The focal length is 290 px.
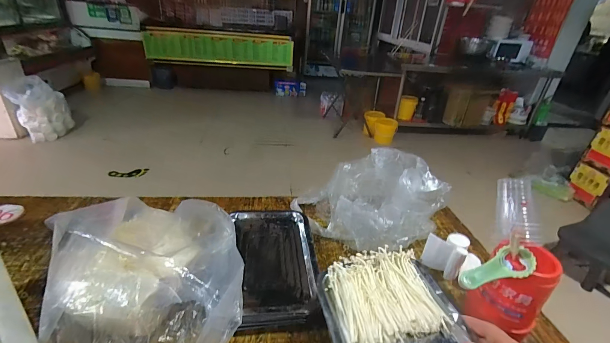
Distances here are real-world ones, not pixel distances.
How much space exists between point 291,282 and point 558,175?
2.304 m

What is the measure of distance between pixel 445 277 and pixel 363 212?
19.9 cm

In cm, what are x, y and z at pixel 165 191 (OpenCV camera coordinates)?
(-97.1, 13.8, 202.9)

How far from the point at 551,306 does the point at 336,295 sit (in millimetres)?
1610

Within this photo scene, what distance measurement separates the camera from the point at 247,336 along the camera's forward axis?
452 millimetres

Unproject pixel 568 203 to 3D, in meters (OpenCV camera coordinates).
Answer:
(1.745, 0.213, 1.926)

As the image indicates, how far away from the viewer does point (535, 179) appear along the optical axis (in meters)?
2.096

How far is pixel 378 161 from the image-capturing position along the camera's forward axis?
81.9cm

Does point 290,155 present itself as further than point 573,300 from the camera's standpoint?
Yes

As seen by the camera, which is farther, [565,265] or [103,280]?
[565,265]

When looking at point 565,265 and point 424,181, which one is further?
point 565,265

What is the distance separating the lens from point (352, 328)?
40.3 cm

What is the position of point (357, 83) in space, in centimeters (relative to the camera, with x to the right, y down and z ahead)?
(50.1, -84.8, 280.2)

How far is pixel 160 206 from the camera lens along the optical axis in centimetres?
70.9

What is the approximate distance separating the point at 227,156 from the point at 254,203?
1.793m

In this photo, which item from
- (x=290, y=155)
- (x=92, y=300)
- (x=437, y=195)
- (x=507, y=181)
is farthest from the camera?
(x=290, y=155)

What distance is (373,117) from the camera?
2676mm

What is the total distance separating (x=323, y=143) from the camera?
2.689m

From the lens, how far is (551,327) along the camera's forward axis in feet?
1.616

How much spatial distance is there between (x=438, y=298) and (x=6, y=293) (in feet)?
1.848

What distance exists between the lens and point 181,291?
1.463ft

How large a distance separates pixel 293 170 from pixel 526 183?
2038 millimetres

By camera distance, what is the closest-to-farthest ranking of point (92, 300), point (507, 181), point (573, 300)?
point (92, 300)
point (507, 181)
point (573, 300)
